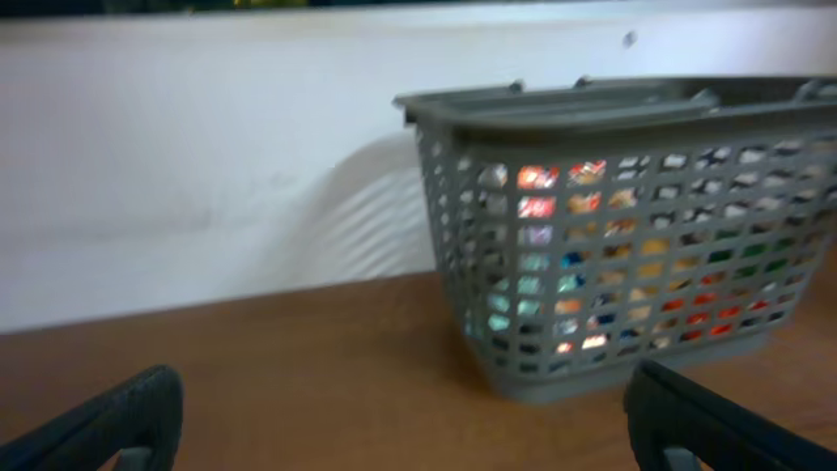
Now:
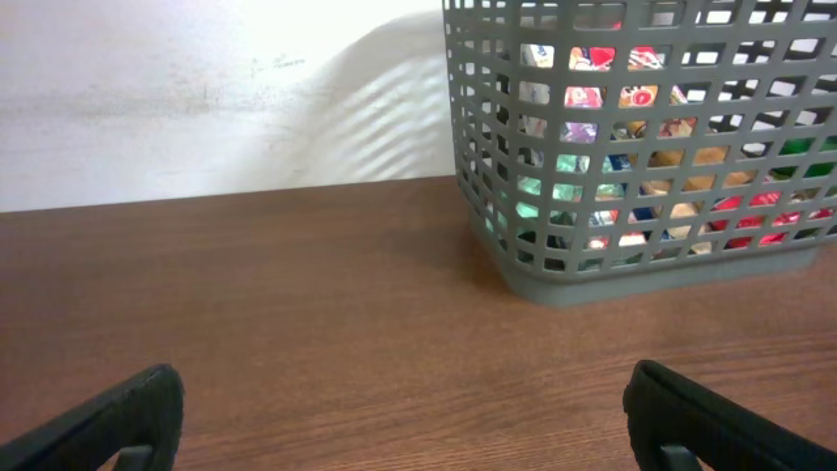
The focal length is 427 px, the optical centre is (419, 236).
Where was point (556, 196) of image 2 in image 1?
[522, 311]
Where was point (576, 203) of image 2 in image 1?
[539, 317]
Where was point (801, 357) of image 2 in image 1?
hidden
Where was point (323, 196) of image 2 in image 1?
[317, 297]
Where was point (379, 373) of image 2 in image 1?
out of view
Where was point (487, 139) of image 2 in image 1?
[461, 260]
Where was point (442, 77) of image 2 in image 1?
[421, 189]
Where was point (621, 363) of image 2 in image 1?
[595, 460]
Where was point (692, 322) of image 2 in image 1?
hidden
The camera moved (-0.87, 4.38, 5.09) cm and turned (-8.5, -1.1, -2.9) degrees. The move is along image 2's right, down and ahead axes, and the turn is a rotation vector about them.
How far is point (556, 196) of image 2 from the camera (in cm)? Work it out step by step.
Same point in image 1: (522, 311)
Lens distortion: small
Without the rotation = (522, 311) rotated by (8.5, 1.1, 2.9) degrees = (527, 252)
Disparity in y = 252 − 196 = 56 px
Pixels from centre = 252 − 236 = 16 px
Depth = (focal length × move down − pixels from centre × move ahead) ÷ disparity = (427 × 4.38 − 16 × 5.09) ÷ 56 = (1870.26 − 81.44) ÷ 56 = 1788.82 ÷ 56 = 31.9 cm
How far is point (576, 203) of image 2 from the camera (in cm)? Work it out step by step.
Same point in image 1: (539, 317)
Lens distortion: small
Without the rotation = (539, 317) rotated by (8.5, 1.1, 2.9) degrees = (543, 259)
Disparity in y = 259 − 203 = 56 px
Pixels from centre = 259 − 236 = 23 px
Depth = (focal length × move down − pixels from centre × move ahead) ÷ disparity = (427 × 4.38 − 23 × 5.09) ÷ 56 = (1870.26 − 117.07) ÷ 56 = 1753.19 ÷ 56 = 31.3 cm
